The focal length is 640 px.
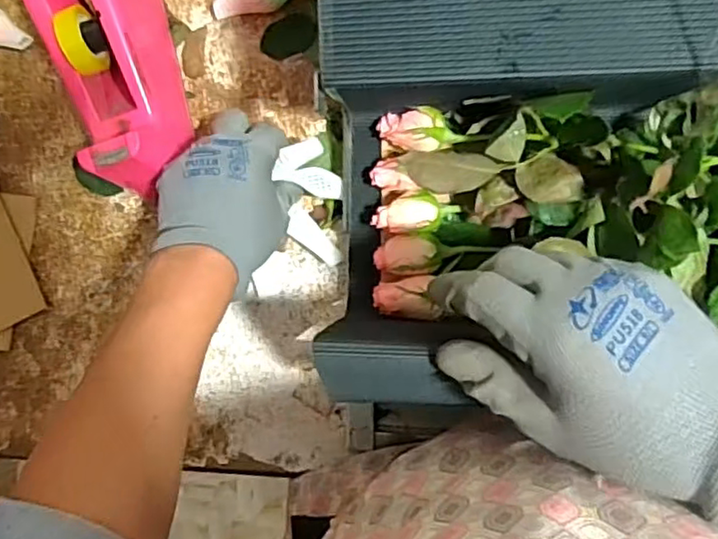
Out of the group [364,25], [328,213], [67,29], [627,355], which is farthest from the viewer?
[328,213]

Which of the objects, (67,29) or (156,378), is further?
(67,29)

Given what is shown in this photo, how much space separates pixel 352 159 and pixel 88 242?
0.794ft

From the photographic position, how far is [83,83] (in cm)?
44.9

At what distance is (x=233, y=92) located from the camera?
1.698 ft

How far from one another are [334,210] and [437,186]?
96 millimetres

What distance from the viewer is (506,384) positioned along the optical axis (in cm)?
31.2

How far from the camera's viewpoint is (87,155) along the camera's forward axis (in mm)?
428

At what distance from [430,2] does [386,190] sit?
17.0cm

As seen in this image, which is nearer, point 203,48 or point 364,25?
point 364,25

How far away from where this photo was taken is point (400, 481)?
14.21 inches

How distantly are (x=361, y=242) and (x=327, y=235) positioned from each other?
31 mm

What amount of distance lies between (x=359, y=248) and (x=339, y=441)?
156 mm

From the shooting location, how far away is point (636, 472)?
0.922ft

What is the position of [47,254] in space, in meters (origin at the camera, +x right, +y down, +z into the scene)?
(-0.273, -0.013, 0.536)

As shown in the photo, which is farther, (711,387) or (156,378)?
(156,378)

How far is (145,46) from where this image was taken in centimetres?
46.8

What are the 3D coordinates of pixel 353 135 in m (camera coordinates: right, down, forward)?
(-0.005, -0.103, 0.485)

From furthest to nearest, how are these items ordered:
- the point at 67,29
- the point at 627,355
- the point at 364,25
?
the point at 67,29
the point at 364,25
the point at 627,355

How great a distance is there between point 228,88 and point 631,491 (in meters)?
0.401

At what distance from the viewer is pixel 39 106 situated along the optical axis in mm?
532

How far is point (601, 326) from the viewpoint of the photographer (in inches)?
10.96

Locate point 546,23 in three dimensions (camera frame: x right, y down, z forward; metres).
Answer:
(0.093, -0.124, 0.322)
